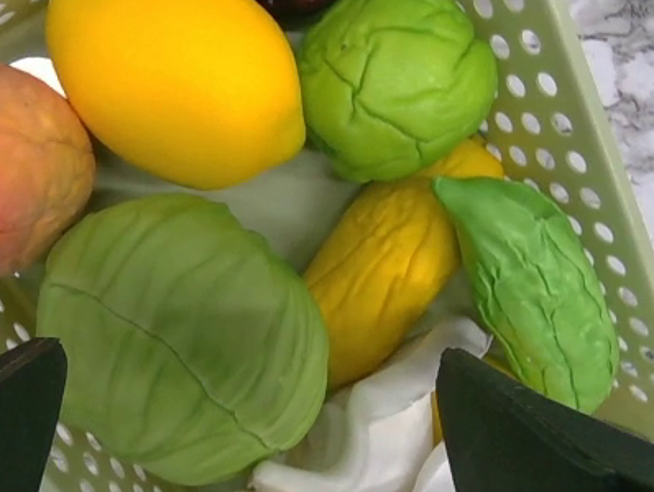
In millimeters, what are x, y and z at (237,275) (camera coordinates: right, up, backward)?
(-26, -9, -183)

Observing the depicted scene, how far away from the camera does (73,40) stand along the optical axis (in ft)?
0.618

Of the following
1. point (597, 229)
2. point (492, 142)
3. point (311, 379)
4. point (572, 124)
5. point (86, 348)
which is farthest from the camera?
point (492, 142)

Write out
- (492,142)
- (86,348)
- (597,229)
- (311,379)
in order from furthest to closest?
(492,142), (597,229), (311,379), (86,348)

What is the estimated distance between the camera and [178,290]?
0.574 feet

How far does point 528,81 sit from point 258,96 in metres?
0.094

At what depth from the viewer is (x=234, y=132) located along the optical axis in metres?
0.198

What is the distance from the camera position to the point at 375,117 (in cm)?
20.9

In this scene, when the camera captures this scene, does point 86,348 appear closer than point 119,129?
Yes

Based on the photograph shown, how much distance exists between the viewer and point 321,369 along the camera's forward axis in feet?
0.647

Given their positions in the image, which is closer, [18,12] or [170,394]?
[170,394]

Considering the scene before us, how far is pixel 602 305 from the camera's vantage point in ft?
0.770

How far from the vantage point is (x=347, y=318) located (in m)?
0.243

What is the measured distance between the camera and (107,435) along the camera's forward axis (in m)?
0.182

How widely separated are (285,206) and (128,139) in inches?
3.35

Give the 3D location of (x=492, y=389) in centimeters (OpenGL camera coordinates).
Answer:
(2.9, -2.5, -11.4)

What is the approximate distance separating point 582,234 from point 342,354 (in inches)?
3.99

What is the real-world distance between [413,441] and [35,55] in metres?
0.187

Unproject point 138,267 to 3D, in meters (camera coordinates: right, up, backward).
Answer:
(-0.052, -0.006, -0.175)

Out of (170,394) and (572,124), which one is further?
(572,124)

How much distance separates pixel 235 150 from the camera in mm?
201

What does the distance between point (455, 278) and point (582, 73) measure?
8.4cm

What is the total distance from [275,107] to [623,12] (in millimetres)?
191
